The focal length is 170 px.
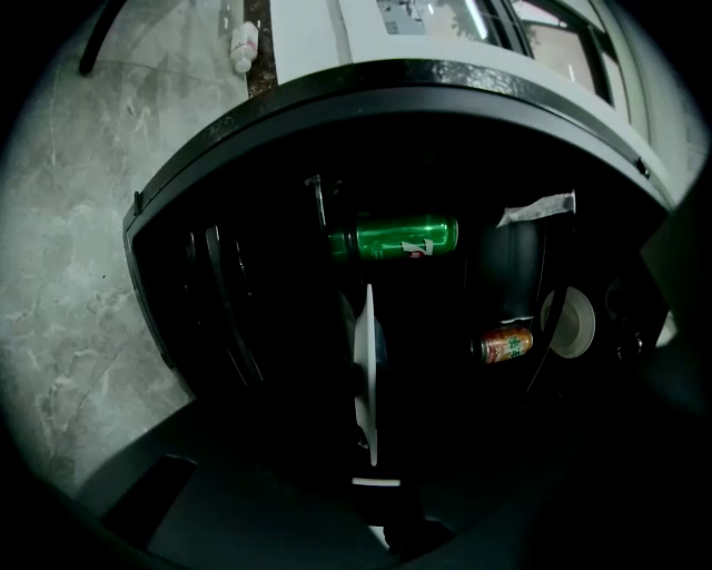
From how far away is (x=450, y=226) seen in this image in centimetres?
15.8

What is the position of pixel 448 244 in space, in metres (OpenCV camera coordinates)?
(0.097, -0.042, 0.165)

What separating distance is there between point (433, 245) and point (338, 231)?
0.101 meters

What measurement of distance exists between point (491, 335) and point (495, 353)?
0.105ft

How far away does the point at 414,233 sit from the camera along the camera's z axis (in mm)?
163

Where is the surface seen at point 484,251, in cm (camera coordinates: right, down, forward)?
(24.5, -6.4, 28.0)

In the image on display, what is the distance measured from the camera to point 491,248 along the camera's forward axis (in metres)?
0.277

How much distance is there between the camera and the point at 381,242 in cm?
17.2

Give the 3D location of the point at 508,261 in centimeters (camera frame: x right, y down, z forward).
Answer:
(31.1, -4.7, 27.9)

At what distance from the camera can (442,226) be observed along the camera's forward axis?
0.158 meters

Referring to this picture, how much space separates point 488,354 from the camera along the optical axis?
231 mm

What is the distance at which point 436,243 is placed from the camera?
16.5 centimetres

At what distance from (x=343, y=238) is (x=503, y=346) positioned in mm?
311

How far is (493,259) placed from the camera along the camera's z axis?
28.4 centimetres

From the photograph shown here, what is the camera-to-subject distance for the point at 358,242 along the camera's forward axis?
0.175 meters
